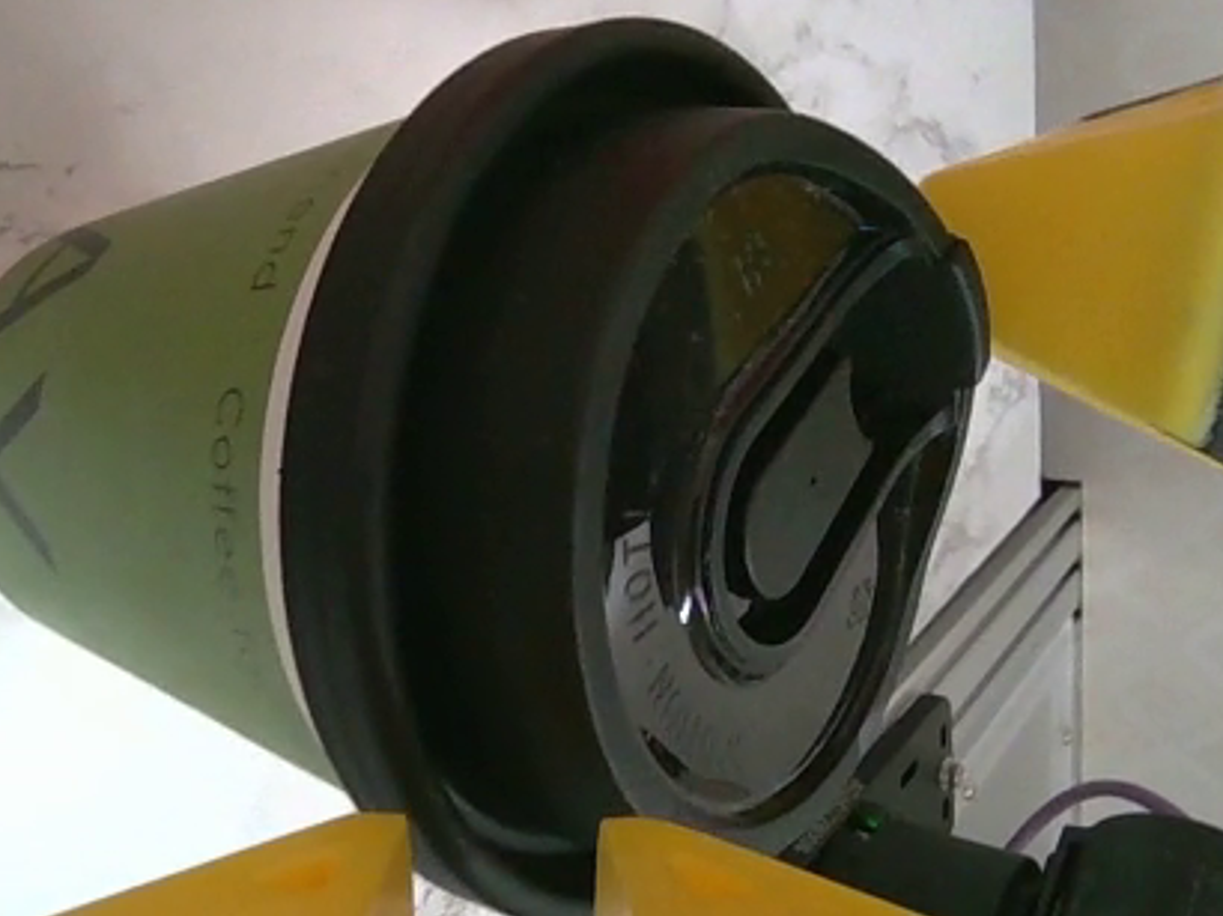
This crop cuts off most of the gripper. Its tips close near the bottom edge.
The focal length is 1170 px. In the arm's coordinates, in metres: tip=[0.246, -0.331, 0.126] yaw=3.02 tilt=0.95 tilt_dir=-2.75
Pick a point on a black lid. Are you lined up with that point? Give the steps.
Black lid: pixel (642, 553)
Going straight down, the gripper lands at: (486, 867)
Error right in the image ≈ 0.012 m
Error up in the image ≈ 0.026 m
Image right, in the arm's axes = (cos(yaw), sin(yaw)) = (cos(3.02), sin(3.02)) = (-0.993, 0.121)
Image up, in the arm's axes = (-sin(yaw), cos(yaw)) = (-0.121, -0.993)
Move = error right × image right + error up × image up = 0.012 × (-0.993, 0.121) + 0.026 × (-0.121, -0.993) = (-0.015, -0.024) m
New position = tip + move = (0.246, -0.331) + (-0.015, -0.024) = (0.231, -0.355) m
Distance to move = √((-0.015)² + (-0.024)²) = 0.028 m
Lined up (within 0.02 m)? 0.028 ≥ 0.02, so no
